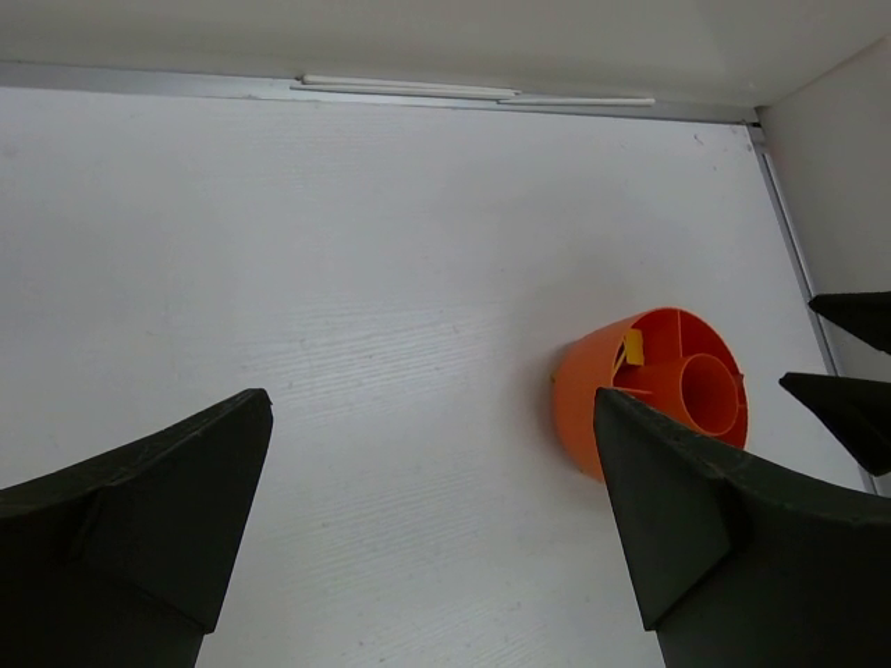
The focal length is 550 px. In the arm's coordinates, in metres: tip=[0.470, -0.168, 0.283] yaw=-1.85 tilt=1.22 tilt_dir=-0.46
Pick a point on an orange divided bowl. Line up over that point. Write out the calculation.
Orange divided bowl: pixel (660, 355)
Spot straight below the gripper: (280, 466)
Offset right in the image ≈ 0.280 m
Offset up in the image ≈ 0.089 m
Image right, in the arm's axes = (cos(yaw), sin(yaw)) = (cos(-1.85), sin(-1.85)) = (-0.276, -0.961)
Image up, in the arm's axes = (-sin(yaw), cos(yaw)) = (0.961, -0.276)
Move = offset right · image right + offset up · image up = 0.280 · (-0.276, -0.961) + 0.089 · (0.961, -0.276) = (0.008, -0.294) m
Goal = tip + move = (0.470, -0.168) + (0.008, -0.294) = (0.478, -0.462) m
Distance to move = √(0.008² + (-0.294)²) = 0.294 m
Lined up before the move (within 0.02 m)? 0.294 ≥ 0.02, so no
